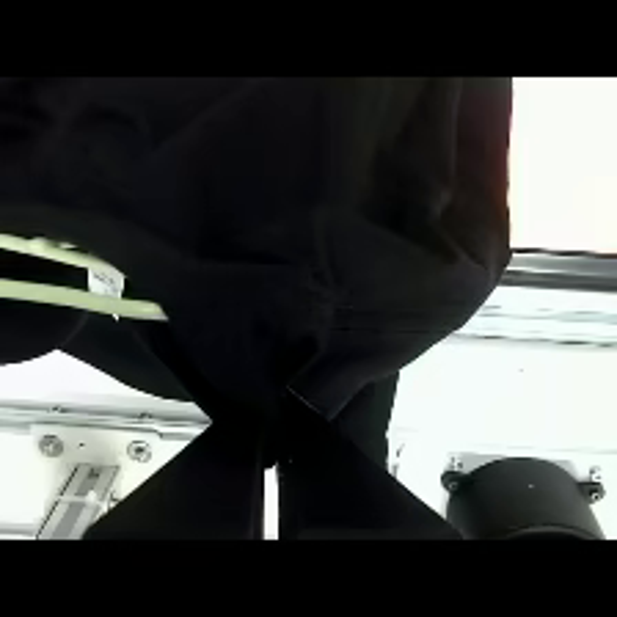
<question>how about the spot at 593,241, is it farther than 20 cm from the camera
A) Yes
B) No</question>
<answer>A</answer>
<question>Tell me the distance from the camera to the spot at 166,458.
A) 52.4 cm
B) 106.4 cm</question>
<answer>A</answer>
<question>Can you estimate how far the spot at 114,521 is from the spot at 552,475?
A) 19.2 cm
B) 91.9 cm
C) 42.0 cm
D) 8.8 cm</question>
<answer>C</answer>
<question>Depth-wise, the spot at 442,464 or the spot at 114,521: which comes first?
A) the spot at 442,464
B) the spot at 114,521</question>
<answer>B</answer>
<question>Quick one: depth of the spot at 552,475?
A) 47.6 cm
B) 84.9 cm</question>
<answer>A</answer>
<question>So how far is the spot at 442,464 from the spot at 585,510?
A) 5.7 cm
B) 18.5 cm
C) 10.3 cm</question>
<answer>C</answer>
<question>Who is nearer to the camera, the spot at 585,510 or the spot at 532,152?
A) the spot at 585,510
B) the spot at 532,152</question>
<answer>B</answer>
